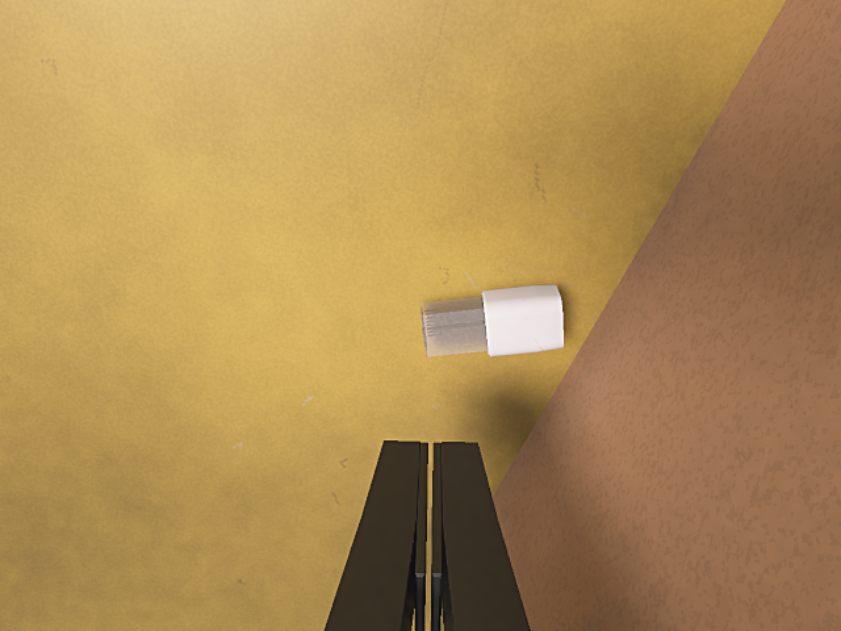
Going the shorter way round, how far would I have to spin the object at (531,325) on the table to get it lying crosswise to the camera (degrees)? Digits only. 7
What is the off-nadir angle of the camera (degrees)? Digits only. 27
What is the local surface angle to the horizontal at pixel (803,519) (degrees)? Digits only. 90
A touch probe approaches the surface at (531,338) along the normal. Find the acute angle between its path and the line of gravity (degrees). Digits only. 0
